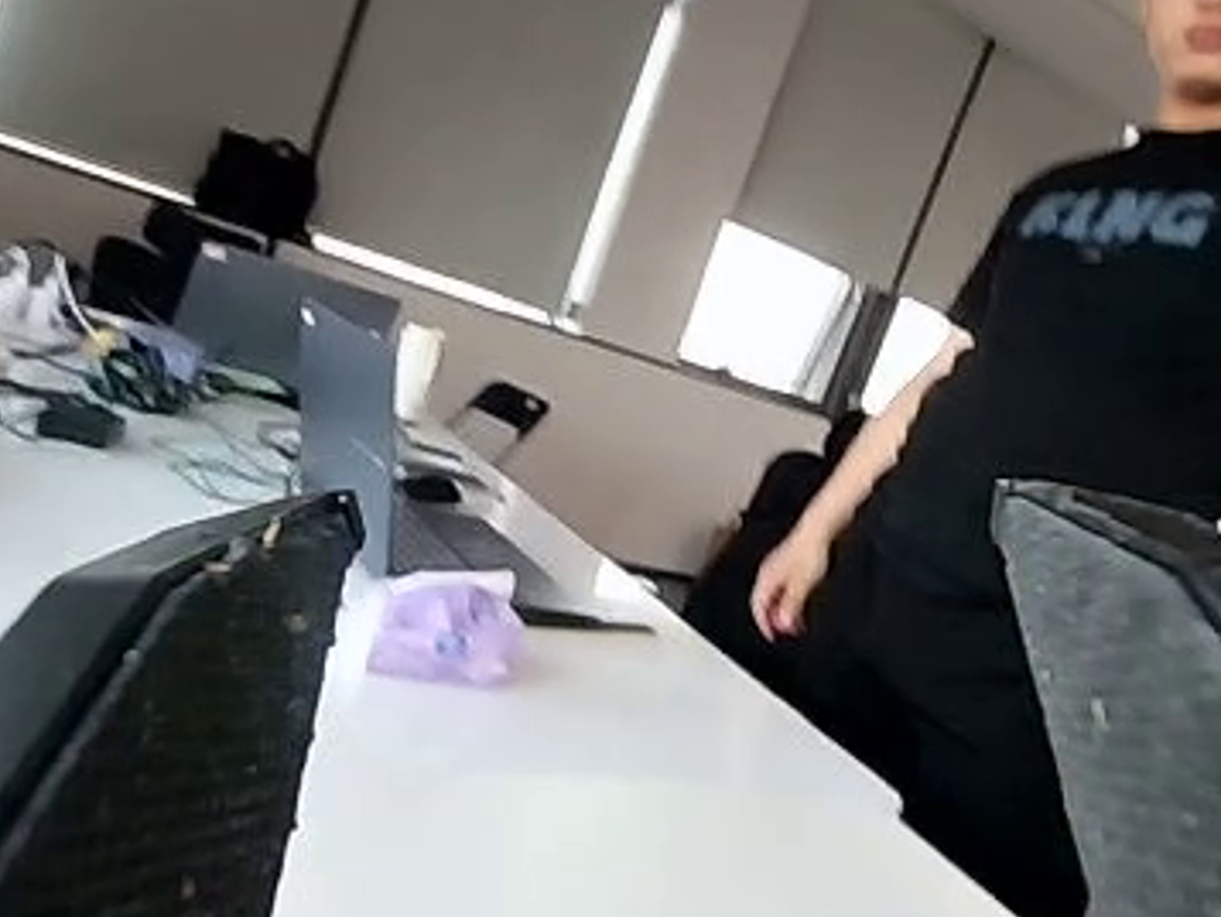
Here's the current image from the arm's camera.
Operator: What are the camera-frame x, y, z coordinates of the grey laptop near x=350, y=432, in metres? The axes are x right, y down, z forward.
Robot: (-0.297, -0.016, 1.027)
Operator: Locate the small purple packet in 3D relative to the camera. Output x, y, z in metres, where the axes are x right, y down, z forward.
Robot: (-0.155, 0.139, 0.802)
